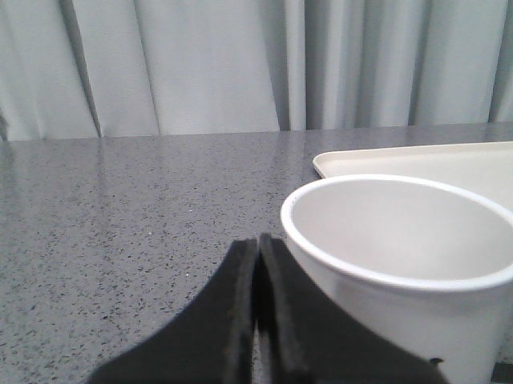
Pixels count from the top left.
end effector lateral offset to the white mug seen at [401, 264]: 7.5 cm to the right
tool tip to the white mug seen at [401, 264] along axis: 7.7 cm
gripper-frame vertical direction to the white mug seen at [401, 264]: down
